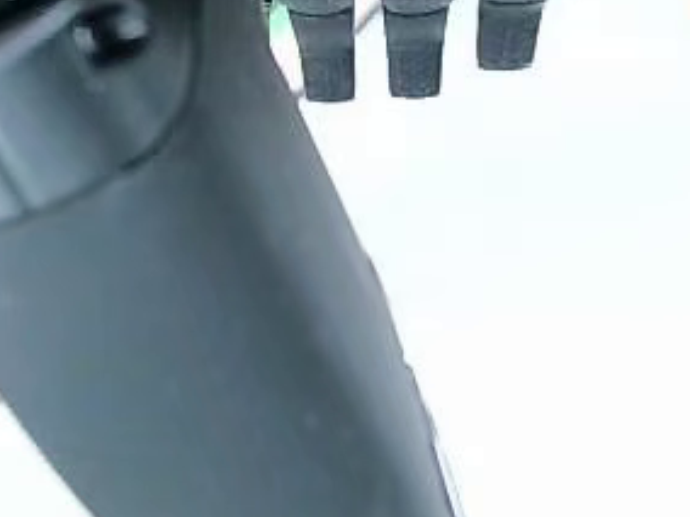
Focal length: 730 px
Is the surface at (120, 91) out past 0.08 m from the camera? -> no
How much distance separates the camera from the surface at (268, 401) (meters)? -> approx. 0.068 m
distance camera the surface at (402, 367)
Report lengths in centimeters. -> approx. 8.2 cm
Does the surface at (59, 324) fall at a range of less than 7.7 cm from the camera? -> yes
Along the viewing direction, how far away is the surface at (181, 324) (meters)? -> approx. 0.061 m
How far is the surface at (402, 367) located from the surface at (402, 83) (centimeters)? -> approx. 12.1 cm
